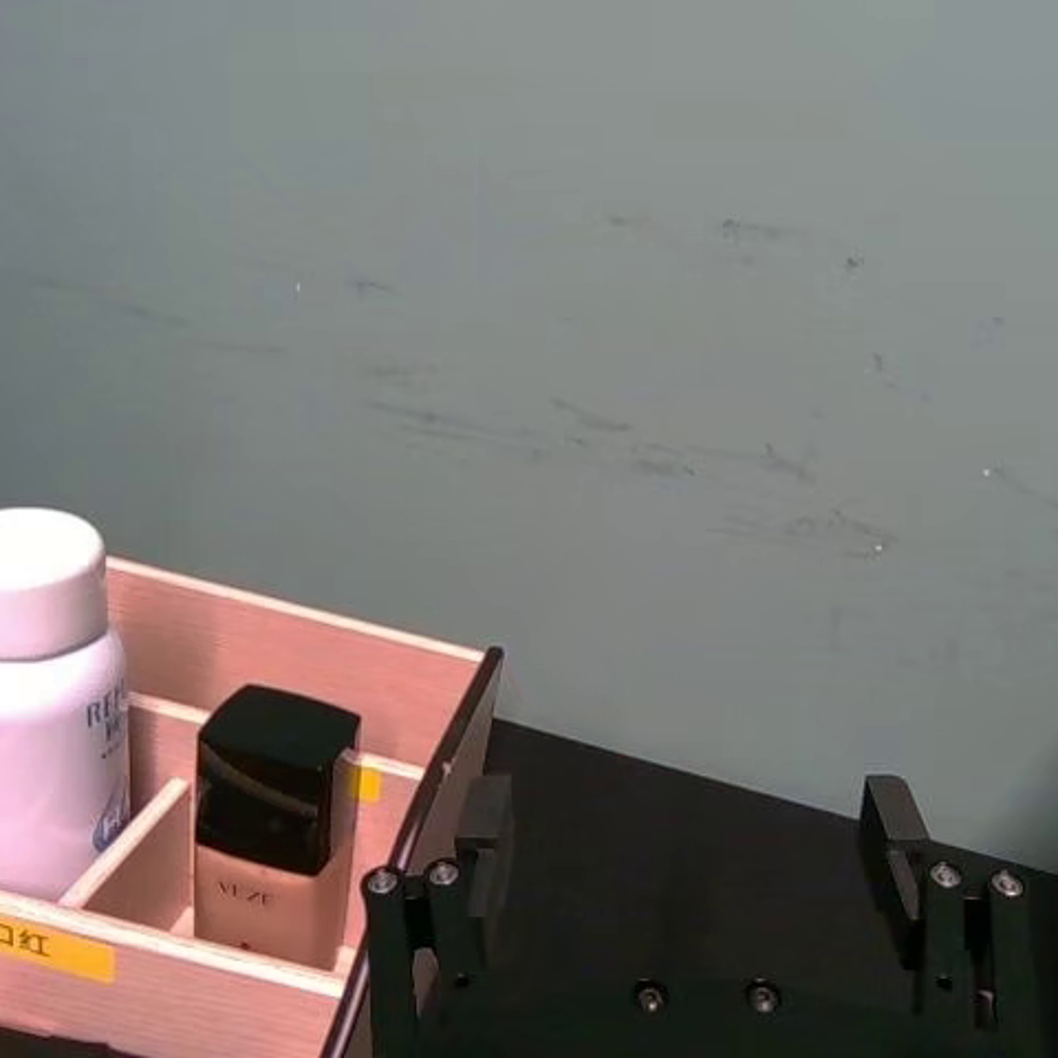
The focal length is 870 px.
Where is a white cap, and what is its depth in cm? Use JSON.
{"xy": [27, 600], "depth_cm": 20.6}
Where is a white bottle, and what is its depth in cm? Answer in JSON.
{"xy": [38, 699], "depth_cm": 21.5}
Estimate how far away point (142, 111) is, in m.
0.410
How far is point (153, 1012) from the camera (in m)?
0.225
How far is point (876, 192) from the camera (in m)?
0.377
